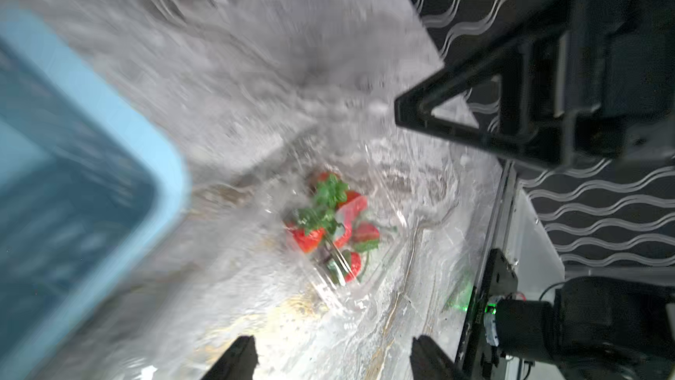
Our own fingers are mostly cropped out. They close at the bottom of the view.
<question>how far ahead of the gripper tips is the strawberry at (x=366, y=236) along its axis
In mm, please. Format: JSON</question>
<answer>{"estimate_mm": 139}</answer>
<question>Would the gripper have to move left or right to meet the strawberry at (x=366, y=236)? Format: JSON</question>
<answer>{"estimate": "right"}</answer>
